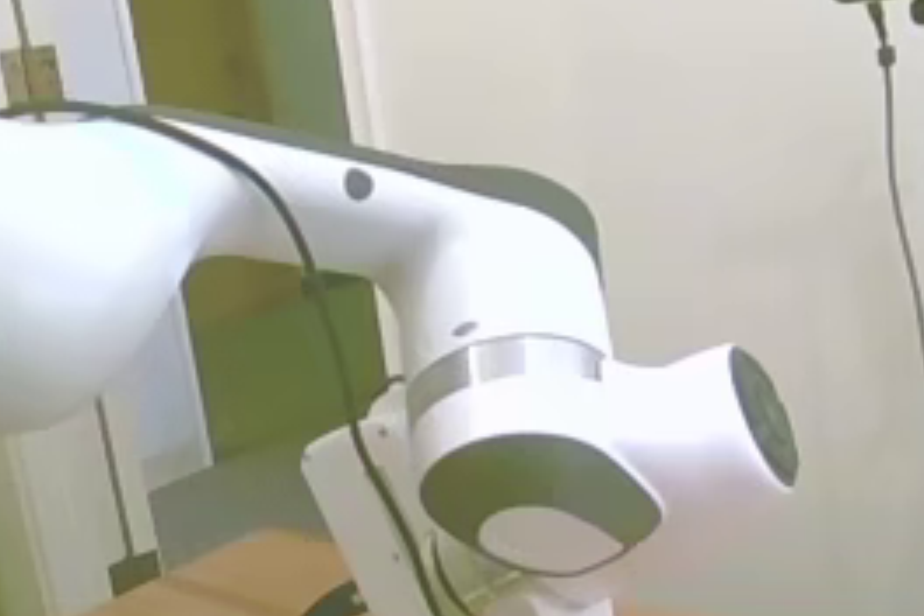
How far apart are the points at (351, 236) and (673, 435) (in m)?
0.161
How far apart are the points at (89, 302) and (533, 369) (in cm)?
19.2
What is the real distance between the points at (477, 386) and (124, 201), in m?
0.167
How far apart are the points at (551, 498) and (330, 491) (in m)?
0.220
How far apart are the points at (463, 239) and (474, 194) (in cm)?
2.3
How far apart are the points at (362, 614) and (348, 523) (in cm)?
5.3
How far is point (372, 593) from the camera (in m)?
0.740
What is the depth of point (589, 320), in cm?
59.5
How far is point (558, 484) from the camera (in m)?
0.553
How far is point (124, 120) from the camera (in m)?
0.507
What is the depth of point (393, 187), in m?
0.589
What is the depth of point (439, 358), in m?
0.581
